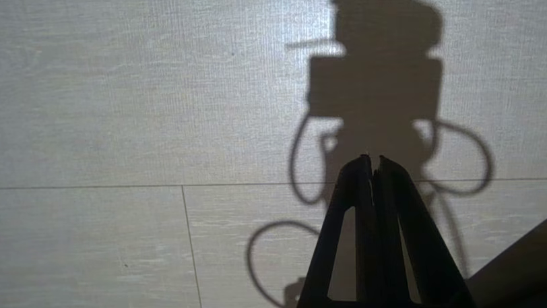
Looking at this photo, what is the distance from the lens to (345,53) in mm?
431

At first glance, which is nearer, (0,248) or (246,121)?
(246,121)

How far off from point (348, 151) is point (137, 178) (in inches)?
9.15

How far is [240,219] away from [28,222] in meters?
0.25

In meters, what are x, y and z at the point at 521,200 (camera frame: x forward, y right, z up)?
(0.440, 0.270, -0.050)

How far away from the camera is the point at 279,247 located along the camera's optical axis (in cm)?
49.7

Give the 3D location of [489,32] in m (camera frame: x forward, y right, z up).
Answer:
(0.403, 0.207, 0.117)

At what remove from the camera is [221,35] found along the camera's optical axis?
445 millimetres

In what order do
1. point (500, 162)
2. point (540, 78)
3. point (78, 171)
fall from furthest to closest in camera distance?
1. point (78, 171)
2. point (500, 162)
3. point (540, 78)

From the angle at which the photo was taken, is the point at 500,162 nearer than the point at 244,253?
Yes

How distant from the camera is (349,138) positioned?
1.482 feet

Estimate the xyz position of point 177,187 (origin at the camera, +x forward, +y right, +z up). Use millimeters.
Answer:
(495, -103, -37)

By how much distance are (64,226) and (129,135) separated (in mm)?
143

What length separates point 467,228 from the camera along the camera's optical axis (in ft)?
1.50

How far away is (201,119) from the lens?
470mm

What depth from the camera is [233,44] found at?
1.461ft

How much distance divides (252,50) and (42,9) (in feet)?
0.68

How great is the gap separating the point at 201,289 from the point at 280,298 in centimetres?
9.6

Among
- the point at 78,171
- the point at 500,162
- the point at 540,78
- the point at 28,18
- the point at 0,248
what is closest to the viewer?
the point at 540,78

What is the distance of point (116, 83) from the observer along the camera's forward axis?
0.47m

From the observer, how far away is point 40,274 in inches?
21.93

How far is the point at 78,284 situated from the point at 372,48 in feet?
1.45

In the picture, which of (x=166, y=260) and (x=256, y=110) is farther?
(x=166, y=260)
